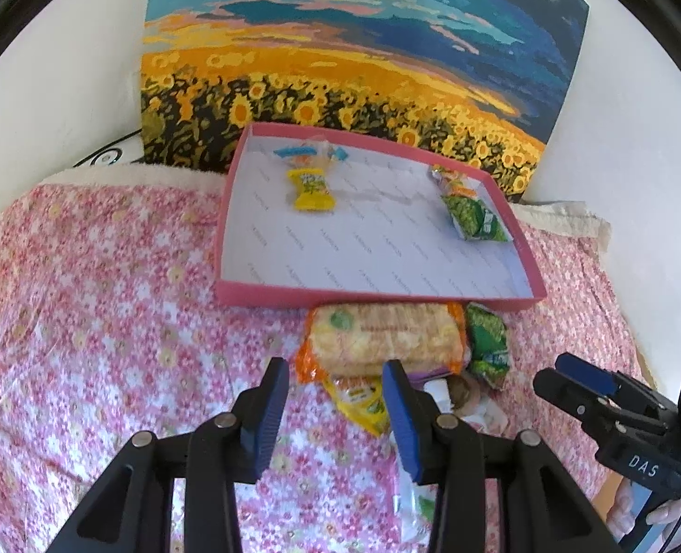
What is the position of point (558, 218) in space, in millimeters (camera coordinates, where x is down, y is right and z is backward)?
(-98, 350, -356)

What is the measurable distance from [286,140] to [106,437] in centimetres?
27.8

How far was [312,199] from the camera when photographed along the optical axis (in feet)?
0.712

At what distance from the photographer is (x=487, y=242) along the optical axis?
27.5 centimetres

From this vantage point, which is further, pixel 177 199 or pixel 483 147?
pixel 483 147

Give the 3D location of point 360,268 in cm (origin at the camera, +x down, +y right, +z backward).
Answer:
(-0.6, 1.5, -21.1)

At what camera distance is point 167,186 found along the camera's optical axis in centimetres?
19.0

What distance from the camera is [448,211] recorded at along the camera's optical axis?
0.280 meters

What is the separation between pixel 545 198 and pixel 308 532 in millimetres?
538

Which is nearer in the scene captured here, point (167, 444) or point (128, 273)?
point (167, 444)

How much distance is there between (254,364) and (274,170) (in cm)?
16.9

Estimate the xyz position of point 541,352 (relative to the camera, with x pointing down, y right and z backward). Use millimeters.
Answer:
(73, 204, -229)

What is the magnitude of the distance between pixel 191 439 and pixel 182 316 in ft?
0.376

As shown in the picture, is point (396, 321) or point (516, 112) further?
point (516, 112)

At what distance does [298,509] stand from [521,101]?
1.457ft

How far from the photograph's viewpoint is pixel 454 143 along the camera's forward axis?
28.7 cm

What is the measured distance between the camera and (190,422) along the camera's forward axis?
13.1cm

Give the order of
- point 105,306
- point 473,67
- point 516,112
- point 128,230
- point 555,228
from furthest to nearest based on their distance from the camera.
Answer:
point 555,228 > point 516,112 > point 473,67 > point 128,230 > point 105,306

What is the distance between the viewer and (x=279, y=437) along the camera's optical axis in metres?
0.143

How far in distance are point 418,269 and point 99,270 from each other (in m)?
0.249

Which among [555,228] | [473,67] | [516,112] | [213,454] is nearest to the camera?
[213,454]

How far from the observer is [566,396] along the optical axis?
0.367 feet

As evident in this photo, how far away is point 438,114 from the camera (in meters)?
0.260
